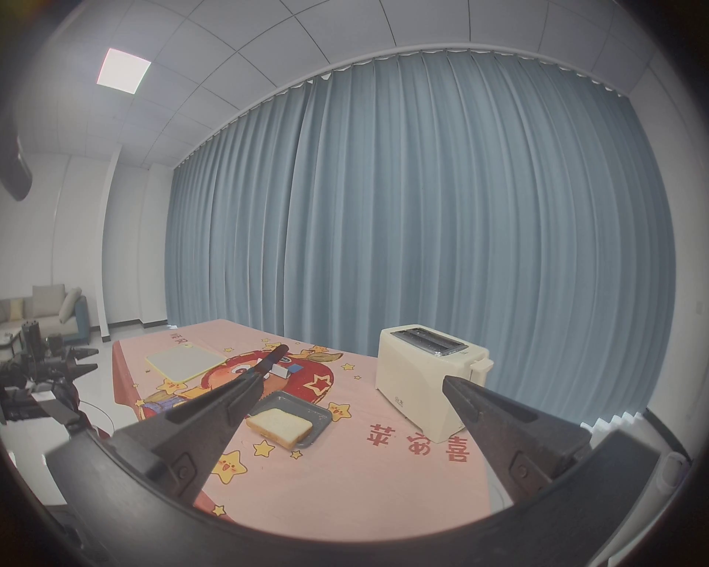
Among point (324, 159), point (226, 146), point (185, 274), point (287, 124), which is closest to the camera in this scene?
point (324, 159)

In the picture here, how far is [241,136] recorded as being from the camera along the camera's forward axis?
5.141 ft

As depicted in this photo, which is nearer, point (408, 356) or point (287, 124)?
point (408, 356)

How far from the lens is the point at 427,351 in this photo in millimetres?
325

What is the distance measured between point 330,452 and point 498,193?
4.140ft

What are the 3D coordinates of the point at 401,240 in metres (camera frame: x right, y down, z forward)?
(0.261, -0.242, 1.046)

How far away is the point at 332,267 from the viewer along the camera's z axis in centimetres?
124.1

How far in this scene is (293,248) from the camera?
131.0 cm

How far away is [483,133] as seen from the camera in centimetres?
81.3

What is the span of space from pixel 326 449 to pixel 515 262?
44.48 inches

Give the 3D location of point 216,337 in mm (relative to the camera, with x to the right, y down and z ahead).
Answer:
(-585, 229, 690)

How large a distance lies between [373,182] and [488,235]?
28.42 inches

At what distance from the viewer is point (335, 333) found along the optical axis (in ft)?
4.080

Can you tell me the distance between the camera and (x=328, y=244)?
125.7 centimetres

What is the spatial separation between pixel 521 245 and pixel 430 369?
3.196ft

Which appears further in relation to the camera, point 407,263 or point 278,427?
point 407,263

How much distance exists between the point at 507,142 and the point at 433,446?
1.424 metres

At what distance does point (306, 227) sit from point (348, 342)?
0.849 metres

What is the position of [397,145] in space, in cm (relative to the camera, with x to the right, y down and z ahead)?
(26.8, -86.5, 103.5)

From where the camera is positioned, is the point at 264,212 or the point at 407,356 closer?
the point at 407,356

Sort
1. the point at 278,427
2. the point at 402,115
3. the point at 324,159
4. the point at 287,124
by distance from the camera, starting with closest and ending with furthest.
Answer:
the point at 278,427
the point at 402,115
the point at 324,159
the point at 287,124

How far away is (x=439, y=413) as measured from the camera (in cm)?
26.8

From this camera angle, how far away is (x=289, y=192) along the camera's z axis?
1314 mm
